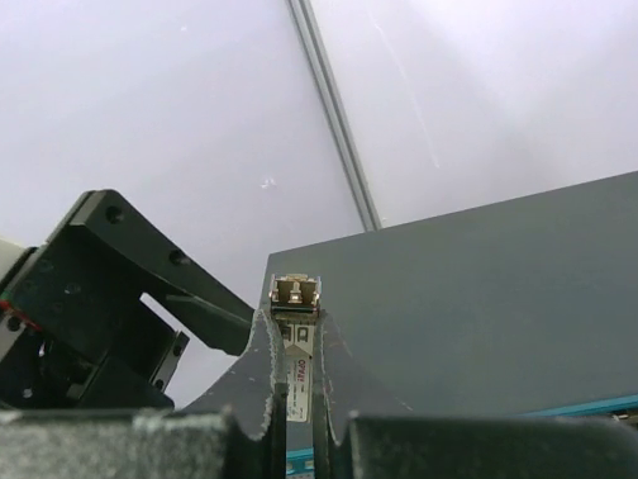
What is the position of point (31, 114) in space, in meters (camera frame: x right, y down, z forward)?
(-0.431, -0.187, 0.733)

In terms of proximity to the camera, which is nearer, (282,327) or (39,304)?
(282,327)

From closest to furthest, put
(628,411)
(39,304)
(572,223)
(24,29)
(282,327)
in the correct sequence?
(282,327) → (39,304) → (628,411) → (572,223) → (24,29)

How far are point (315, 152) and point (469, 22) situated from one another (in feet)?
1.355

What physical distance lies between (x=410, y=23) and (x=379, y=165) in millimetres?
313

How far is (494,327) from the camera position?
1.231 feet

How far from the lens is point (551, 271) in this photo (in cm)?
41.7

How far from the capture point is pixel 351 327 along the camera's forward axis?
42.0cm

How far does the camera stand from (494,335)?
0.368 meters

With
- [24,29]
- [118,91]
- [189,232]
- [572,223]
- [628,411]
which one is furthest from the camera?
[189,232]

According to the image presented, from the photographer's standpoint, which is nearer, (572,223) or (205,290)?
(205,290)

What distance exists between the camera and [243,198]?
0.948 meters

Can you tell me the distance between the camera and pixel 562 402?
301 millimetres

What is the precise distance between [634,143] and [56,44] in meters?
0.794

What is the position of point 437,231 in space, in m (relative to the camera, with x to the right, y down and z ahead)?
(0.124, -0.008, 0.525)

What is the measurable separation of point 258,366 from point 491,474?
0.072m

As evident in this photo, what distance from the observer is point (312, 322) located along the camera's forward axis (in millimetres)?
135

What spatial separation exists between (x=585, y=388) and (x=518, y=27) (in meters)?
0.487

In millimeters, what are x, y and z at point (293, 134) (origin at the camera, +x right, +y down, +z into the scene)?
(-51, -204, 978)

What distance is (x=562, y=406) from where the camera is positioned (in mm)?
298

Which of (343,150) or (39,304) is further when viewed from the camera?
(343,150)

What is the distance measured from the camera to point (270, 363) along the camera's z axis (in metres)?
0.101

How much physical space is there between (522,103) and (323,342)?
2.162 ft
